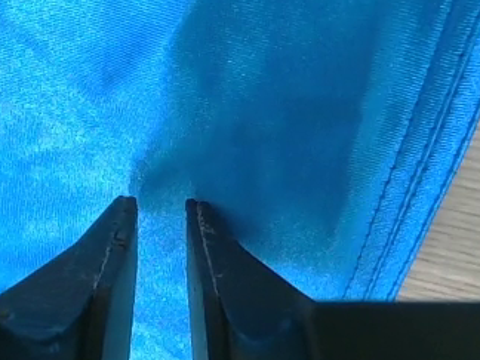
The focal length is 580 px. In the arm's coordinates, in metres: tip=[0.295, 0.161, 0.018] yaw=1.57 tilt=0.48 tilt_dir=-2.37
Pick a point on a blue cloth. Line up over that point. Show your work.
Blue cloth: at (160, 212)
Spot straight below the gripper: (165, 204)
Offset right in the picture ≈ -0.001 m
Offset up in the picture ≈ -0.004 m
Picture right, in the arm's axes = (cos(yaw), sin(yaw)) = (cos(1.57), sin(1.57)) = (0.001, 1.000)
Picture up, in the arm's axes = (-sin(yaw), cos(yaw)) = (-1.000, 0.001)
Move = offset right × picture right + offset up × picture up = -0.001 × (0.001, 1.000) + (-0.004) × (-1.000, 0.001) = (0.004, -0.001) m
Target = tip + move = (0.295, 0.161) + (0.004, -0.001) = (0.299, 0.160) m
Distance to move = √(0.004² + (-0.001)²) = 0.004 m
Lined up to begin with (within 0.02 m)? 0.004 < 0.02, so yes
